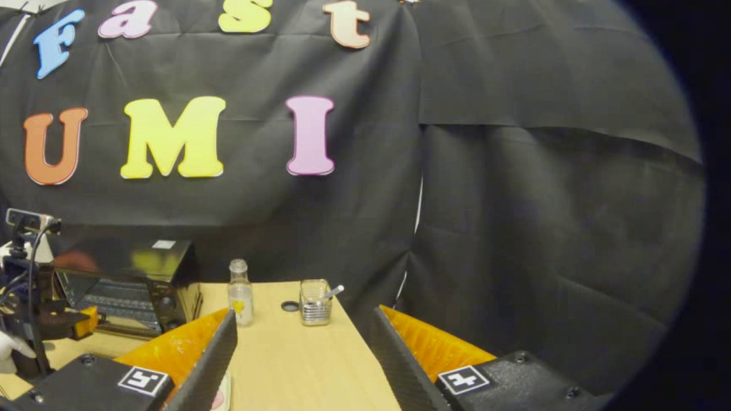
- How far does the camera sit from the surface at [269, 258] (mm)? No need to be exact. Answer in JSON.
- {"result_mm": 834}
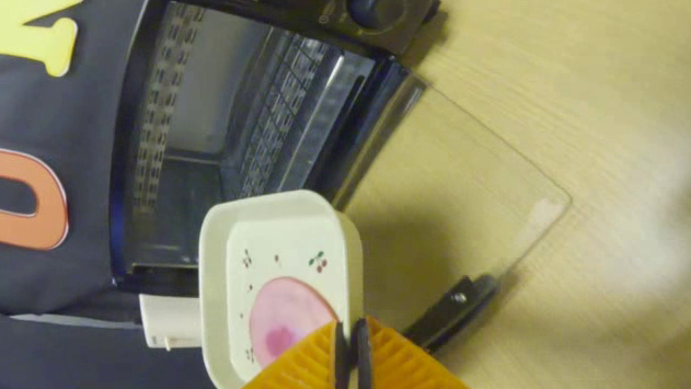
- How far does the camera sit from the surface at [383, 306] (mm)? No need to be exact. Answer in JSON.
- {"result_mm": 271}
